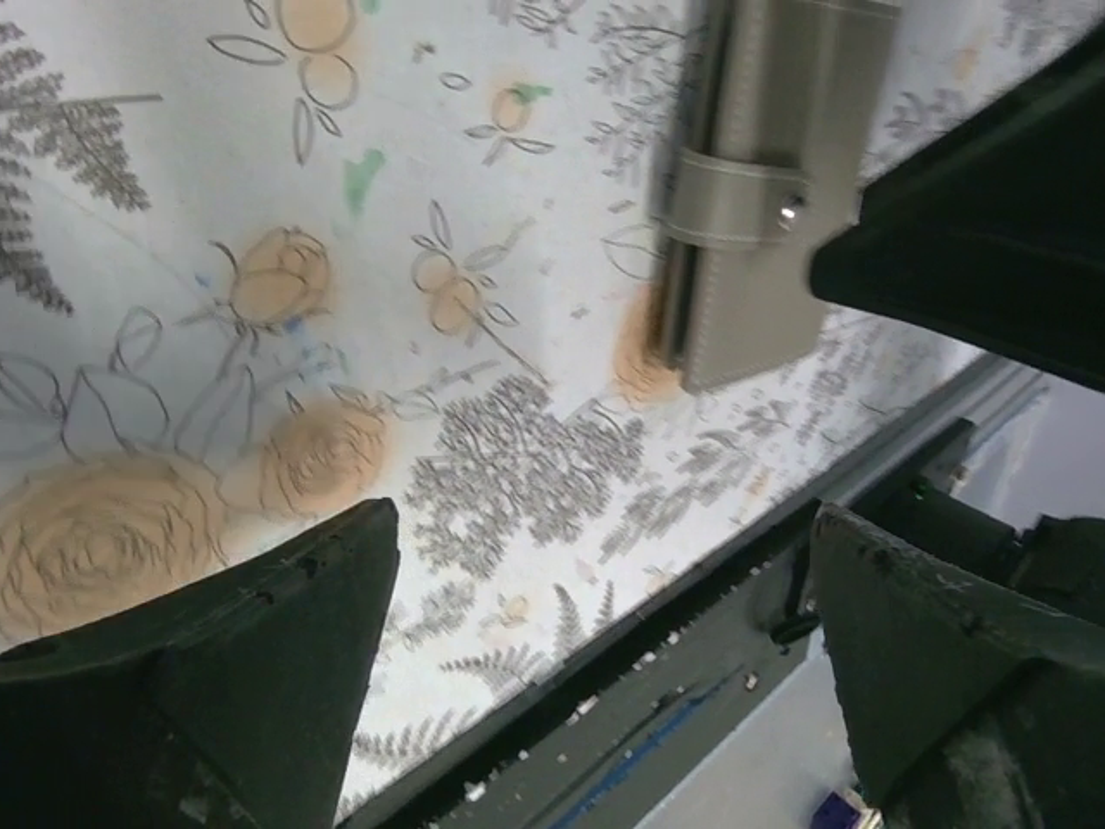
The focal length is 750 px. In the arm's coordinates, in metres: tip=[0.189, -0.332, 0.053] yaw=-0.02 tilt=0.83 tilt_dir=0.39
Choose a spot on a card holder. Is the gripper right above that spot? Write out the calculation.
Card holder: at (762, 197)
Spot straight below the gripper: (457, 425)
Offset right in the image ≈ 0.084 m
Offset up in the image ≈ 0.042 m
Image right, in the arm's axes = (cos(yaw), sin(yaw)) = (cos(-0.02), sin(-0.02)) = (1.000, -0.020)
Image up, in the arm's axes = (-sin(yaw), cos(yaw)) = (0.020, 1.000)
Move = offset right · image right + offset up · image up = 0.084 · (1.000, -0.020) + 0.042 · (0.020, 1.000) = (0.085, 0.040) m
New position = tip + move = (0.189, -0.332) + (0.085, 0.040) = (0.274, -0.292) m
Distance to move = √(0.085² + 0.040²) = 0.094 m
Lined up (within 0.02 m)? 0.094 ≥ 0.02, so no
